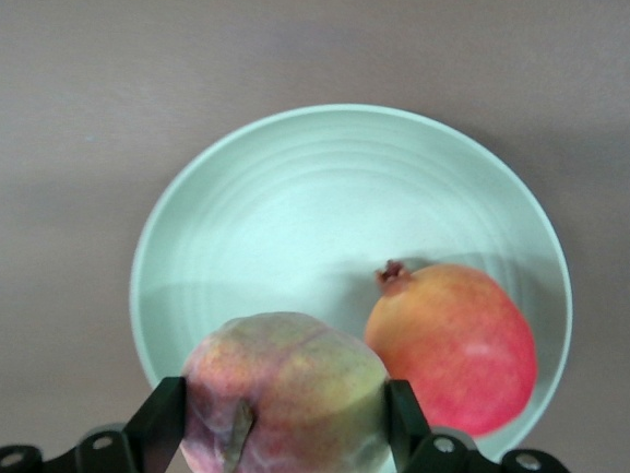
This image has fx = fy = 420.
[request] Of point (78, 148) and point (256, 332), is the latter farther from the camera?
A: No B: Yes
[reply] A: No
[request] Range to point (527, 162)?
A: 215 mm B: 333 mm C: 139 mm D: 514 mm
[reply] A: 215 mm
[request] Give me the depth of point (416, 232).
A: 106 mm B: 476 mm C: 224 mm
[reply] C: 224 mm
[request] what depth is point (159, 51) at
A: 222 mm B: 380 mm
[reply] A: 222 mm
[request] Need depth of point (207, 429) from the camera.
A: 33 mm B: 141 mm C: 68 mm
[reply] B: 141 mm
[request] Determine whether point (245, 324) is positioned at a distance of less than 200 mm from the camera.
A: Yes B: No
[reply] A: Yes
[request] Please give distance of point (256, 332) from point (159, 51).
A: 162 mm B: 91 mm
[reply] A: 162 mm
